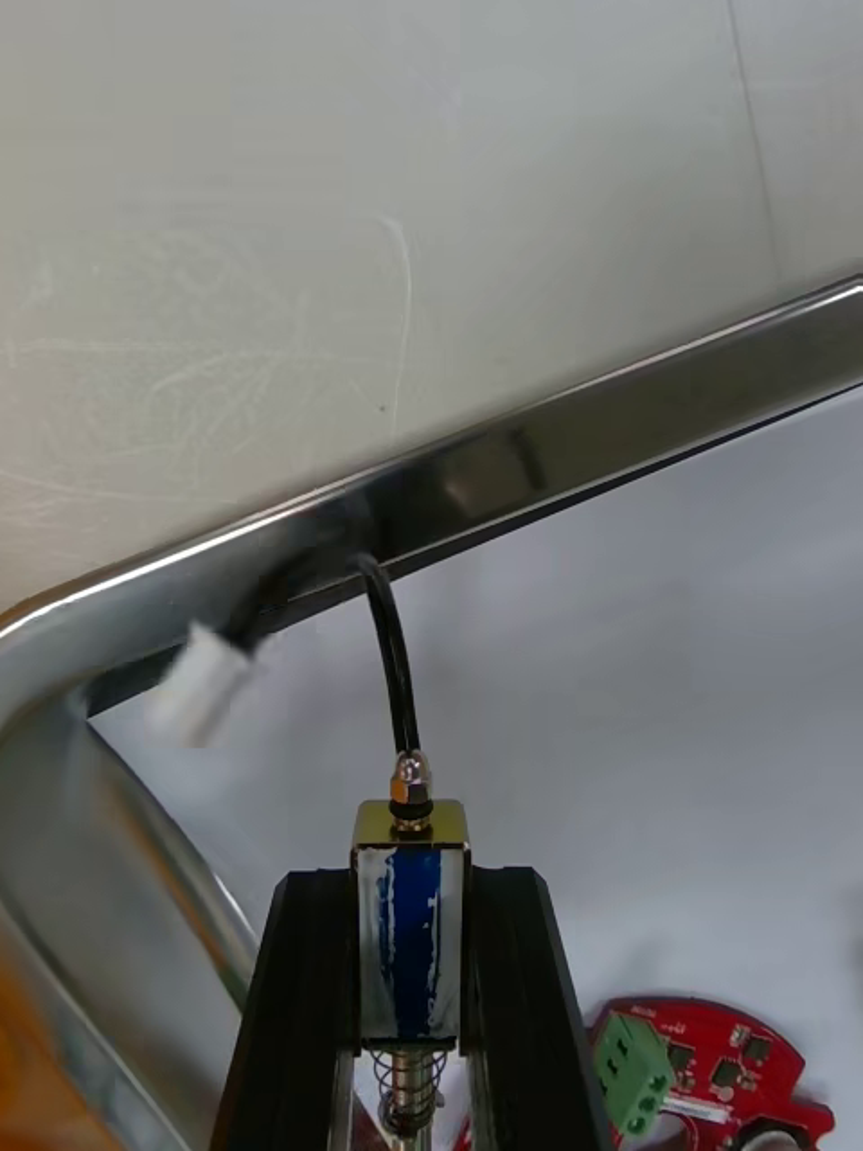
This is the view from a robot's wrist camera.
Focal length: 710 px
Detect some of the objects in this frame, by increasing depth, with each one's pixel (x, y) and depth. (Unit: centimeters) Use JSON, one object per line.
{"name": "shiny metal tray", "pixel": [159, 955], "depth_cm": 12.2}
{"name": "red circuit board", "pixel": [736, 1078], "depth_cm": 15.9}

